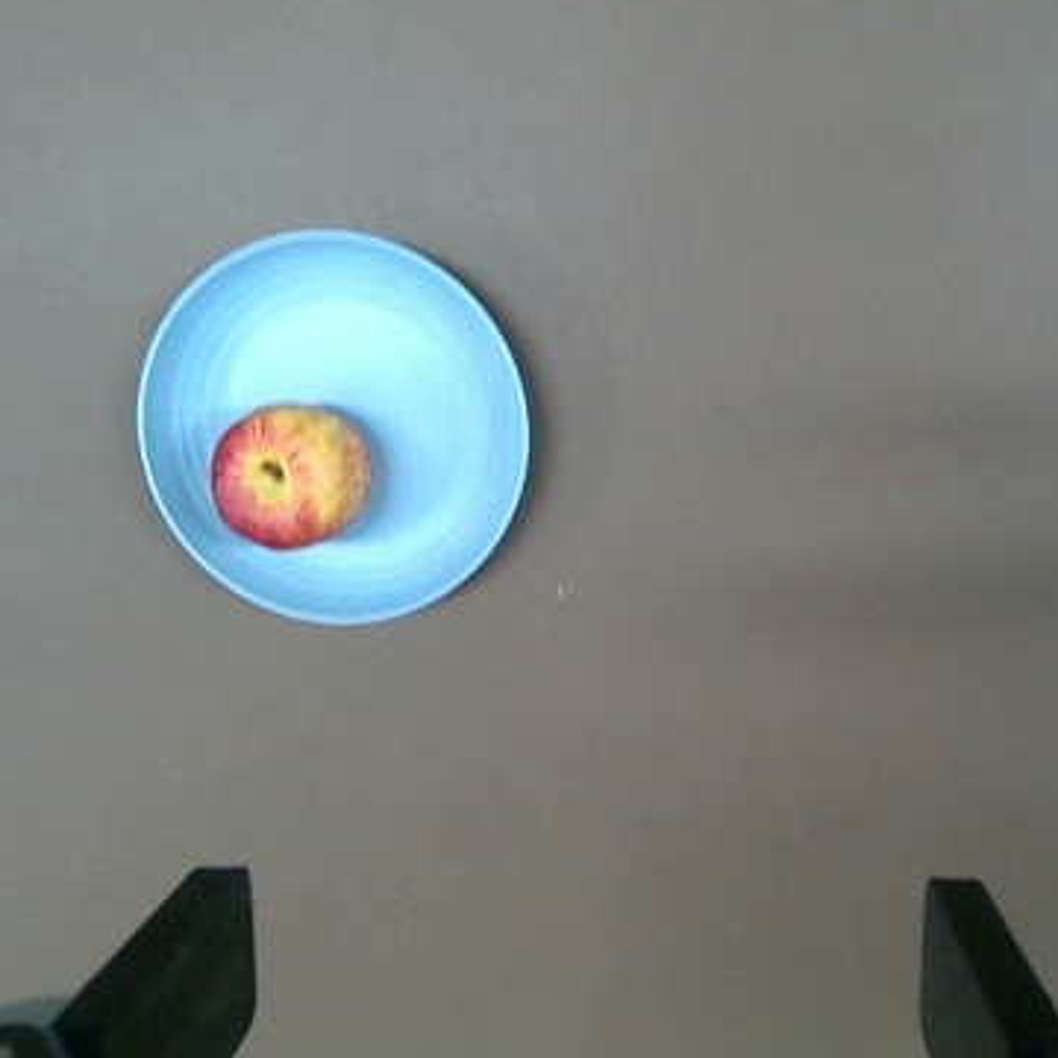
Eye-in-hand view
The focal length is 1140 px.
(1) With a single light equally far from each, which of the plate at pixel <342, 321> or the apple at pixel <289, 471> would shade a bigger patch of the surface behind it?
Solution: the plate
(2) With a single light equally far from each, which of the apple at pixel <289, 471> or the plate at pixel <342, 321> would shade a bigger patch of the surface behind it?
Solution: the plate
